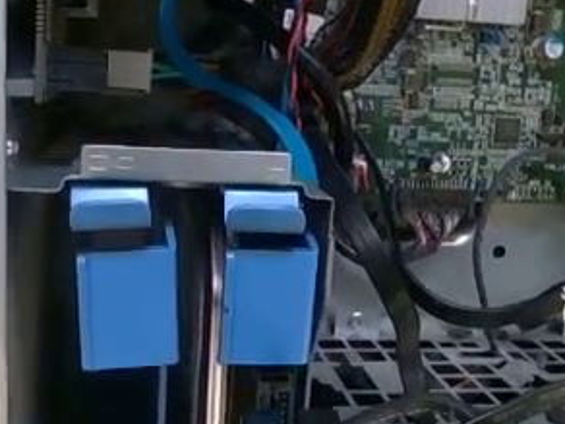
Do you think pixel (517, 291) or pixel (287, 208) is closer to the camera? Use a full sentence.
For pixel (517, 291) versus pixel (287, 208), closer to the camera is pixel (287, 208).

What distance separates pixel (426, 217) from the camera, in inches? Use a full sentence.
The depth of pixel (426, 217) is 12.3 inches.

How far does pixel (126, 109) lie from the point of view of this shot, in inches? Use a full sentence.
The range from the camera to pixel (126, 109) is 8.2 inches.

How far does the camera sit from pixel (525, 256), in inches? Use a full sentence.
The camera depth at pixel (525, 256) is 13.5 inches.

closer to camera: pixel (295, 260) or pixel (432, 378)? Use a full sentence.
From the camera's viewpoint, the closer of pixel (295, 260) and pixel (432, 378) is pixel (295, 260).

